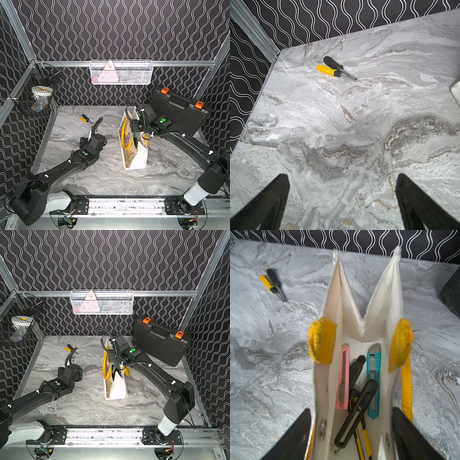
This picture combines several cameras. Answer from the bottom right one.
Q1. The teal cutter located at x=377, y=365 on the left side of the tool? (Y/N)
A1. N

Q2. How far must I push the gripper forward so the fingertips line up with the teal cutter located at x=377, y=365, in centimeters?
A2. 19.0 cm

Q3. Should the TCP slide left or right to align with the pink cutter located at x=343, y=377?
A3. Left

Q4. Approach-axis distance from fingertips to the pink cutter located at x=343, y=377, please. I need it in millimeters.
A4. 161 mm

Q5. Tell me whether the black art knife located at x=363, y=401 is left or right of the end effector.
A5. Right

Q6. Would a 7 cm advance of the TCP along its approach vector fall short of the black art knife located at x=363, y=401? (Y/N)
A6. Y

